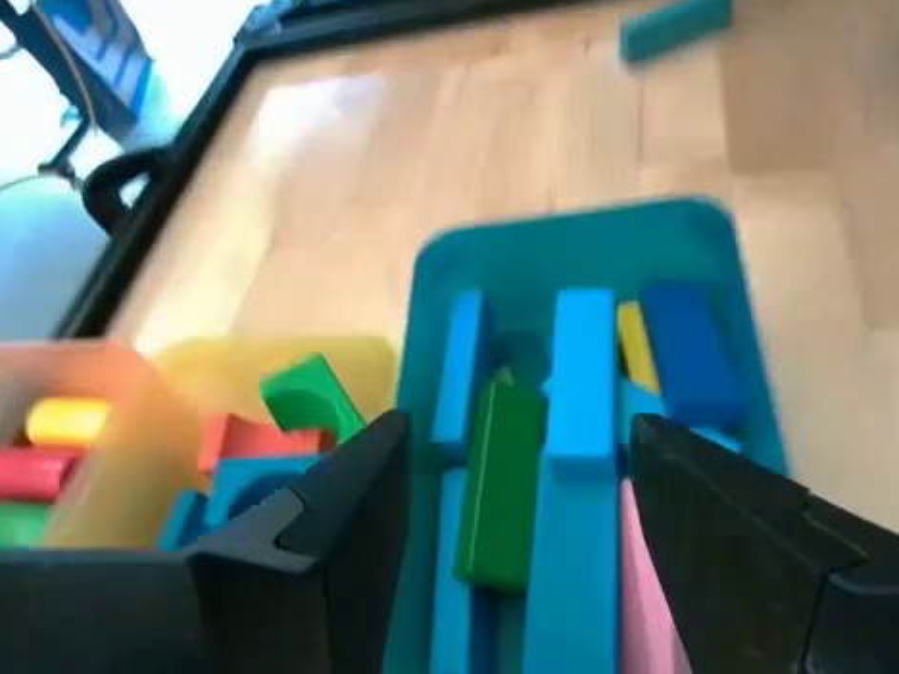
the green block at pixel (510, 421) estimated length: 0.08 m
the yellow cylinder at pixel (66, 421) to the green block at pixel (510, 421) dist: 0.24 m
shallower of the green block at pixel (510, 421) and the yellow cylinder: The green block
